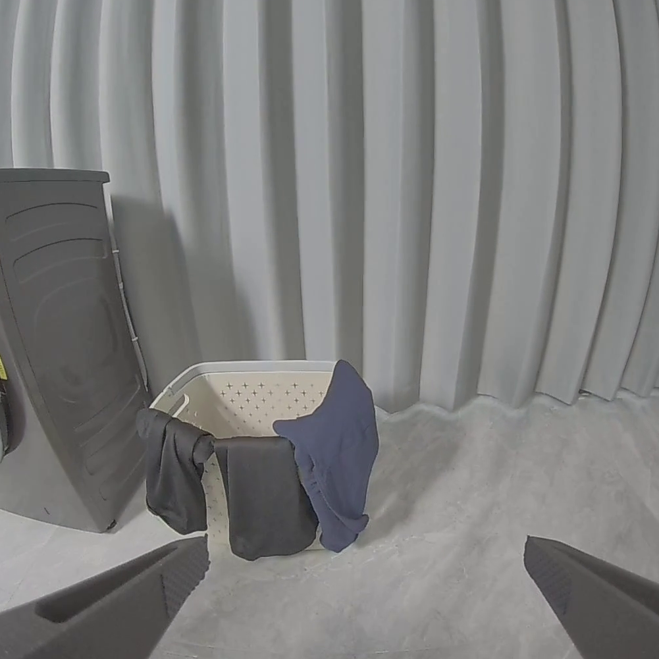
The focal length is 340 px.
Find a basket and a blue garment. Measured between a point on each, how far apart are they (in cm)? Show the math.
Basket: at (227, 399), depth ≈ 80.8 cm
Blue garment: at (337, 441), depth ≈ 53.5 cm
Difference across the image ≈ 28.9 cm
Depth difference = 80.8 - 53.5 = 27.3 cm
Distance = √(difference across the image² + depth difference²) = √(28.9² + 27.3²) = 39.8 cm
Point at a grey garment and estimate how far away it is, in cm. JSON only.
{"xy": [271, 511], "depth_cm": 56.6}
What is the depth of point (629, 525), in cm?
68.5
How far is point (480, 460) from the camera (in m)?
0.967
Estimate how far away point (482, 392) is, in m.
1.233
